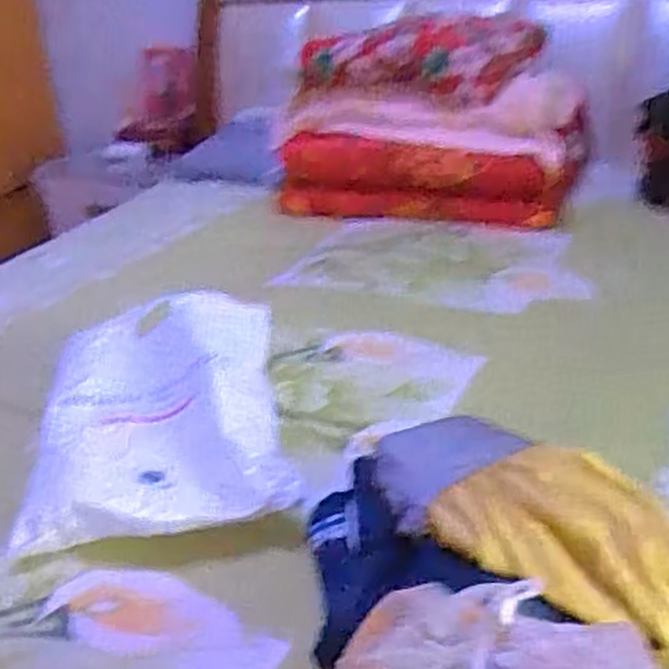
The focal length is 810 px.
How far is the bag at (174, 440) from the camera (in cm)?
94.6
